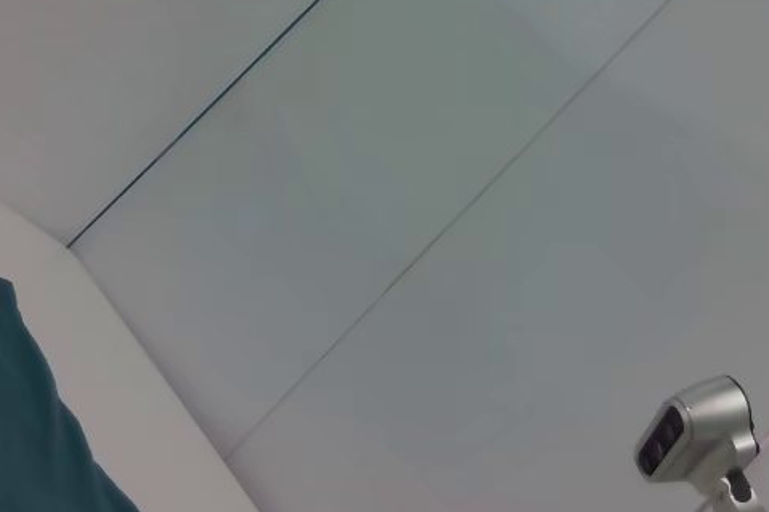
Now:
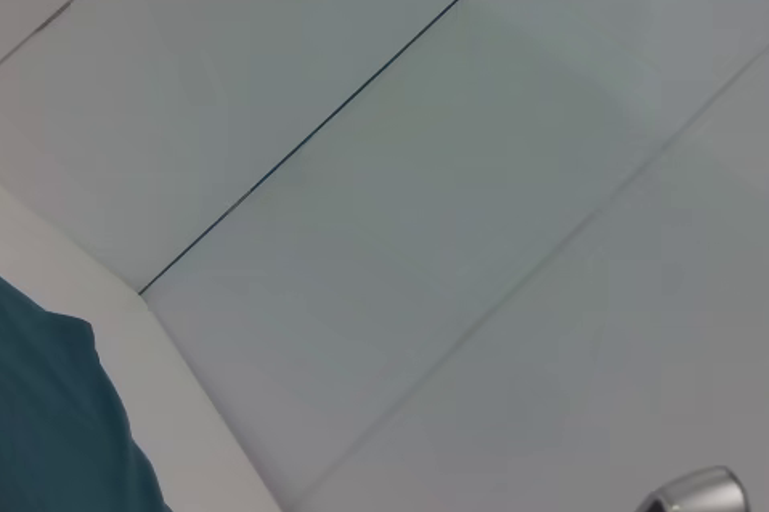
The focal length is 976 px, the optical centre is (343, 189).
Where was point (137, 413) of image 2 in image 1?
[65, 370]
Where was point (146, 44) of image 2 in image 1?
out of view
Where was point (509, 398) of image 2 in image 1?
[443, 336]
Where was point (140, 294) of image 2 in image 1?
[68, 247]
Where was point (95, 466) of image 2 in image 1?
[17, 428]
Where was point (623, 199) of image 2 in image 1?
[551, 134]
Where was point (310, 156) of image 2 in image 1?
[238, 100]
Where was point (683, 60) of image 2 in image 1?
out of view
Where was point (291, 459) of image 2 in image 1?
[229, 406]
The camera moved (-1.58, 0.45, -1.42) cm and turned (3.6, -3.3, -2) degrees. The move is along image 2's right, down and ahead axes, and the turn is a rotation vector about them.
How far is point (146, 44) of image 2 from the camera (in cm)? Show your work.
Same point in image 1: out of view, so can't triangulate
Depth by eye ~ 111.0 cm
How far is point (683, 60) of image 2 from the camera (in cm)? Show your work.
Same point in image 1: out of view, so can't triangulate
Depth by eye ~ 112.1 cm
